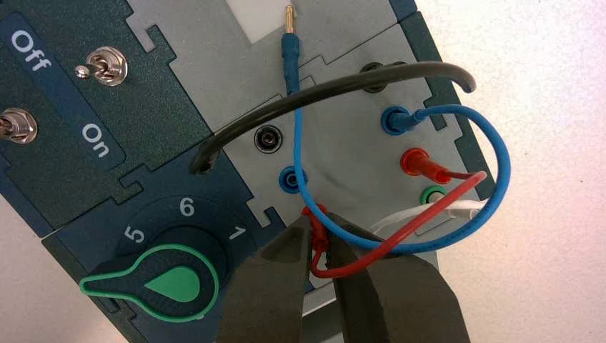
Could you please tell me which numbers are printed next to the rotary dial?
5, 6 and 1
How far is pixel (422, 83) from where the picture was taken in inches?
The depth is 5.5 inches.
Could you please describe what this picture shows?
A gripper is positioned over a panel with toggle switches, a rotary dial, sockets and blue, red, black and white cables.
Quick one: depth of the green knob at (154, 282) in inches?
About 5.5 inches from the camera.
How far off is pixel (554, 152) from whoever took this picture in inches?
It's roughly 9.3 inches from the lens.
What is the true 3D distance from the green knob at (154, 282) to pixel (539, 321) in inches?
12.9 inches
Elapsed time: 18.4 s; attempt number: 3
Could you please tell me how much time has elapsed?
18.4 s
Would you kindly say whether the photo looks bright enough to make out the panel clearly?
Yes, it is bright enough
